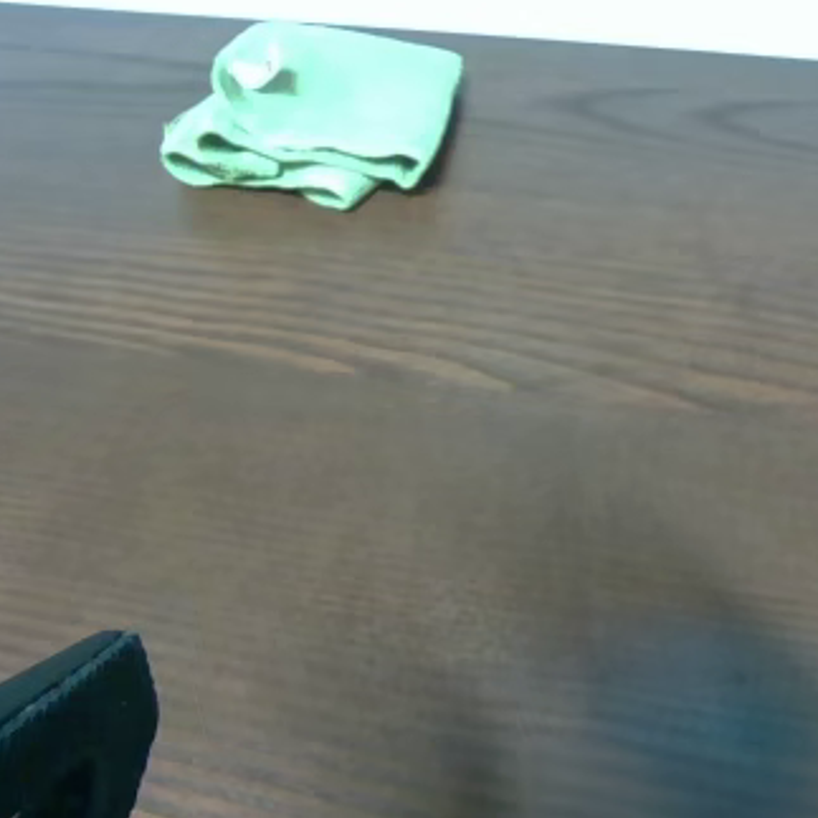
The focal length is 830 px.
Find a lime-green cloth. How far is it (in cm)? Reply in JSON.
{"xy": [322, 117], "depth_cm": 42.4}
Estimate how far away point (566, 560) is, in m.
0.269
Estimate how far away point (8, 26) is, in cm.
56.7
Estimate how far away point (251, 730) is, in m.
0.227
